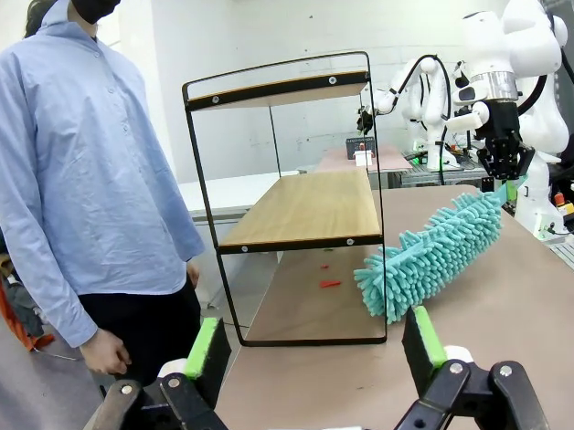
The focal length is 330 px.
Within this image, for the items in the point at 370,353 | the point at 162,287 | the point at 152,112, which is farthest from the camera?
the point at 152,112

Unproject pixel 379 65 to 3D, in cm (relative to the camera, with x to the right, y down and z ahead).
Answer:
(99.9, -162.4, 324.2)

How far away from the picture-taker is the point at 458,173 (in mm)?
1858

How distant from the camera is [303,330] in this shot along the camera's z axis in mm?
469

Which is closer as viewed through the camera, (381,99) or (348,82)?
(348,82)

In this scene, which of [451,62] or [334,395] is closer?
[334,395]

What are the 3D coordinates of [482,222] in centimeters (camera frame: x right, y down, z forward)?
(30.1, 1.0, 45.1)

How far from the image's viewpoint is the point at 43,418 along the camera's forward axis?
1136mm

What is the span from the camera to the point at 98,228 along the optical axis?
527 mm

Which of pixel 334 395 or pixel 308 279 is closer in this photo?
pixel 334 395

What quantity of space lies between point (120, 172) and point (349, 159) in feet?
6.248

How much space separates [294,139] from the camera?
3.630 meters

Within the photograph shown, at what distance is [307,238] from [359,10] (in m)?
3.601

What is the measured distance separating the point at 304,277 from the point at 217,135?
2265 mm

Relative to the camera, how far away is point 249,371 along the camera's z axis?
400 mm

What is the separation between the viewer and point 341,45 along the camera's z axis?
127.54 inches

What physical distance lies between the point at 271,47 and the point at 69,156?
3361mm

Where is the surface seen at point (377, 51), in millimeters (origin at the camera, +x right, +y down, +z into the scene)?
(969, -1773, 3199)

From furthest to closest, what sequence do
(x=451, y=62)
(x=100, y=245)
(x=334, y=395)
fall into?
(x=451, y=62), (x=100, y=245), (x=334, y=395)

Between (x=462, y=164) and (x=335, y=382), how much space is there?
202.0cm

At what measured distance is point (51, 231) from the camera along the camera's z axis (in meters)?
0.482

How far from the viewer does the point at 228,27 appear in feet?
9.939

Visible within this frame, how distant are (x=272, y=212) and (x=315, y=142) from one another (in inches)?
126.68
